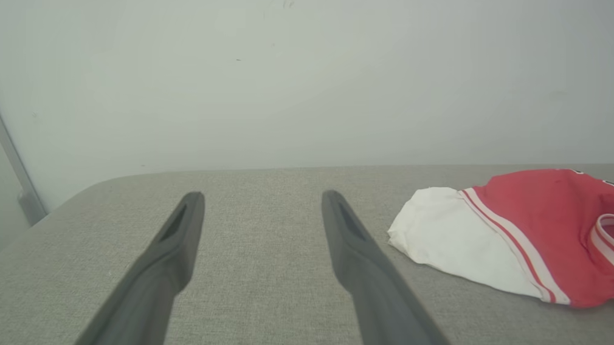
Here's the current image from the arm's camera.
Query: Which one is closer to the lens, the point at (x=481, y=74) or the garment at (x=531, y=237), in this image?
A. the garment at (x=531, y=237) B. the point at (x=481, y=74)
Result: A.
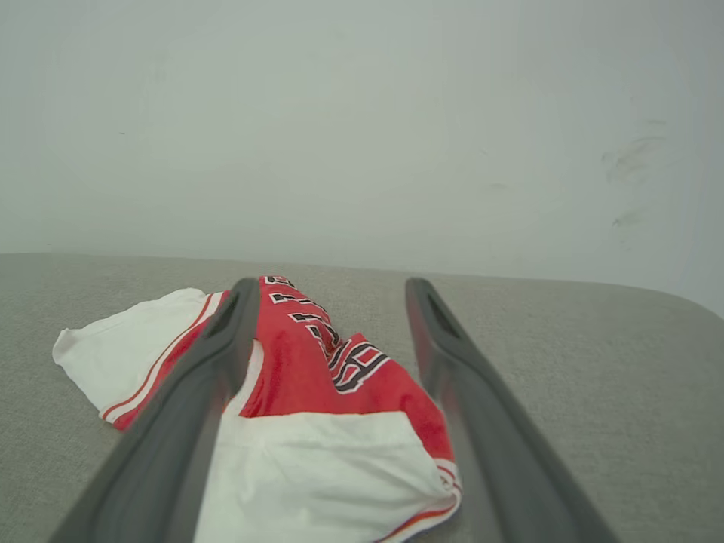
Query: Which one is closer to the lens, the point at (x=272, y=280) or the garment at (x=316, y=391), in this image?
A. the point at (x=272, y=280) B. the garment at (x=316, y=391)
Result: B.
